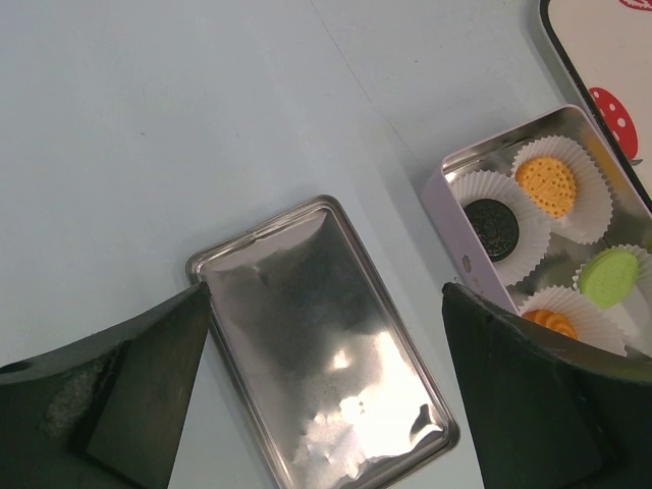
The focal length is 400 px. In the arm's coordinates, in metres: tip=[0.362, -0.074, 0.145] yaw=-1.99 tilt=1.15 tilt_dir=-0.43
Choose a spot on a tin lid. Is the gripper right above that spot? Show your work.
Tin lid: at (326, 336)
Spot straight below the gripper: (322, 323)
Offset right in the picture ≈ 0.003 m
Offset up in the picture ≈ -0.010 m
Picture right, in the arm's axes = (cos(yaw), sin(yaw)) = (cos(-1.99), sin(-1.99)) = (-0.407, -0.913)
Picture up, in the arm's axes = (-sin(yaw), cos(yaw)) = (0.913, -0.407)
Move = offset right × picture right + offset up × picture up = 0.003 × (-0.407, -0.913) + (-0.010) × (0.913, -0.407) = (-0.010, 0.001) m
Goal = tip + move = (0.362, -0.074) + (-0.010, 0.001) = (0.352, -0.073) m
Length of the move = √((-0.010)² + 0.001²) = 0.010 m
Lined up (within 0.02 m)? 0.010 < 0.02, so yes
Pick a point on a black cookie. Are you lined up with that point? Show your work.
Black cookie: at (492, 226)
Spot straight below the gripper: (322, 323)
Offset right in the picture ≈ 0.123 m
Offset up in the picture ≈ 0.067 m
Picture right, in the arm's axes = (cos(yaw), sin(yaw)) = (cos(-1.99), sin(-1.99)) = (-0.407, -0.913)
Picture up, in the arm's axes = (-sin(yaw), cos(yaw)) = (0.913, -0.407)
Move = offset right × picture right + offset up × picture up = 0.123 × (-0.407, -0.913) + 0.067 × (0.913, -0.407) = (0.011, -0.140) m
Goal = tip + move = (0.362, -0.074) + (0.011, -0.140) = (0.373, -0.214) m
Length of the move = √(0.011² + (-0.140)²) = 0.140 m
Lined up (within 0.02 m)? 0.140 ≥ 0.02, so no
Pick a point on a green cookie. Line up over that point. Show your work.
Green cookie: at (609, 275)
Spot straight below the gripper: (322, 323)
Offset right in the picture ≈ 0.199 m
Offset up in the picture ≈ 0.030 m
Picture right, in the arm's axes = (cos(yaw), sin(yaw)) = (cos(-1.99), sin(-1.99)) = (-0.407, -0.913)
Picture up, in the arm's axes = (-sin(yaw), cos(yaw)) = (0.913, -0.407)
Move = offset right × picture right + offset up × picture up = 0.199 × (-0.407, -0.913) + 0.030 × (0.913, -0.407) = (-0.054, -0.194) m
Goal = tip + move = (0.362, -0.074) + (-0.054, -0.194) = (0.308, -0.268) m
Length of the move = √((-0.054)² + (-0.194)²) = 0.201 m
Lined up before the move (within 0.02 m)? 0.201 ≥ 0.02, so no
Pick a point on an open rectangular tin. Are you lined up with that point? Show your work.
Open rectangular tin: at (448, 219)
Spot straight below the gripper: (322, 323)
Offset right in the picture ≈ 0.087 m
Offset up in the picture ≈ 0.067 m
Picture right, in the arm's axes = (cos(yaw), sin(yaw)) = (cos(-1.99), sin(-1.99)) = (-0.407, -0.913)
Picture up, in the arm's axes = (-sin(yaw), cos(yaw)) = (0.913, -0.407)
Move = offset right × picture right + offset up × picture up = 0.087 × (-0.407, -0.913) + 0.067 × (0.913, -0.407) = (0.026, -0.107) m
Goal = tip + move = (0.362, -0.074) + (0.026, -0.107) = (0.388, -0.181) m
Length of the move = √(0.026² + (-0.107)²) = 0.110 m
Lined up (within 0.02 m)? 0.110 ≥ 0.02, so no
